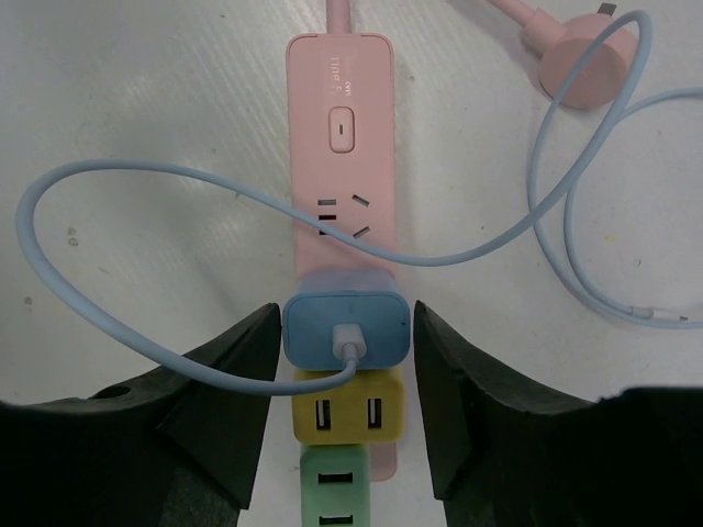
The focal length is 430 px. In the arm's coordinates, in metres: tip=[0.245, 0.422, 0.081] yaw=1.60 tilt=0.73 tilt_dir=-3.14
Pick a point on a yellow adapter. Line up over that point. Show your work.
Yellow adapter: at (363, 412)
Going straight down, the gripper lands at: (345, 314)
Offset right in the image ≈ 0.006 m
Offset up in the image ≈ -0.034 m
Image right, in the arm's axes = (cos(yaw), sin(yaw)) = (cos(1.60), sin(1.60)) = (-0.029, 1.000)
Image up, in the arm's axes = (-sin(yaw), cos(yaw)) = (-1.000, -0.029)
Move = offset right · image right + offset up · image up = 0.006 · (-0.029, 1.000) + (-0.034) · (-1.000, -0.029) = (0.034, 0.007) m
Goal = tip + move = (0.245, 0.422) + (0.034, 0.007) = (0.279, 0.429) m
Distance to move = √(0.034² + 0.007²) = 0.035 m
Lined up before moving (within 0.02 m)? 0.035 ≥ 0.02, so no
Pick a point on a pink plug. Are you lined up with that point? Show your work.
Pink plug: at (560, 43)
Going straight down, the gripper lands at: (345, 314)
Offset right in the image ≈ 0.089 m
Offset up in the image ≈ 0.102 m
Image right, in the arm's axes = (cos(yaw), sin(yaw)) = (cos(1.60), sin(1.60)) = (-0.029, 1.000)
Image up, in the arm's axes = (-sin(yaw), cos(yaw)) = (-1.000, -0.029)
Move = offset right · image right + offset up · image up = 0.089 · (-0.029, 1.000) + 0.102 · (-1.000, -0.029) = (-0.105, 0.086) m
Goal = tip + move = (0.245, 0.422) + (-0.105, 0.086) = (0.140, 0.508) m
Distance to move = √((-0.105)² + 0.086²) = 0.136 m
Lined up (within 0.02 m)? 0.136 ≥ 0.02, so no
